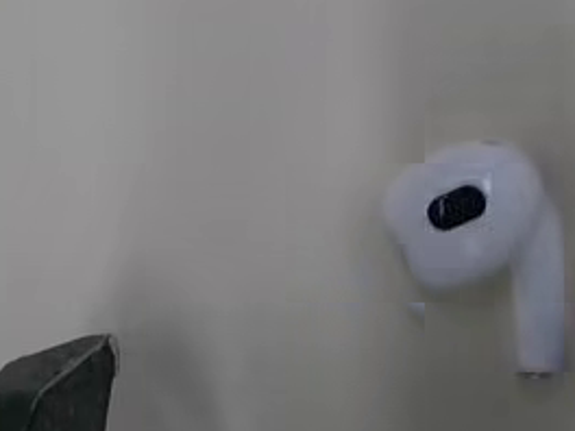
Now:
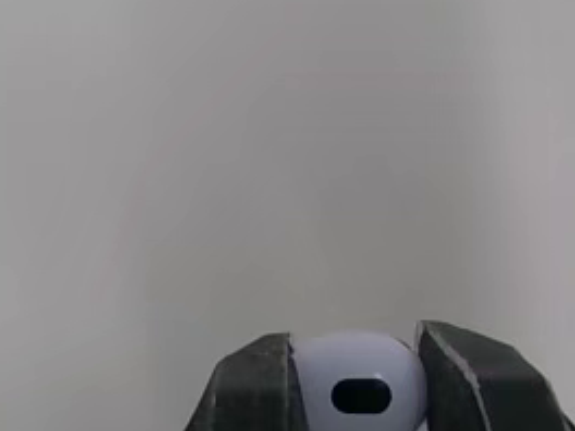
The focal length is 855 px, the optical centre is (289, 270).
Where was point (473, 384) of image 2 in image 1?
on the gripper
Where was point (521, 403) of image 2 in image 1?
on the gripper
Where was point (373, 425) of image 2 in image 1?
moved
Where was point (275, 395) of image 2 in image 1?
on the gripper
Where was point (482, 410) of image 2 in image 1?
on the gripper
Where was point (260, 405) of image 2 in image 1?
on the gripper
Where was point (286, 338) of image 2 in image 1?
moved
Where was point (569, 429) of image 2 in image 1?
on the gripper
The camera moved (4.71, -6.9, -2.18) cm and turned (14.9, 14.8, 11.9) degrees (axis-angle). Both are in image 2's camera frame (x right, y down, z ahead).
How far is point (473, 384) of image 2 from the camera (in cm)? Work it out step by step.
Same point in image 1: it moves with the camera, so can't triangulate
Depth by eye: about 7.9 cm
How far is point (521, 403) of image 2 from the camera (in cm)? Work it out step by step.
Same point in image 1: it moves with the camera, so can't triangulate
Depth by eye: about 7.6 cm
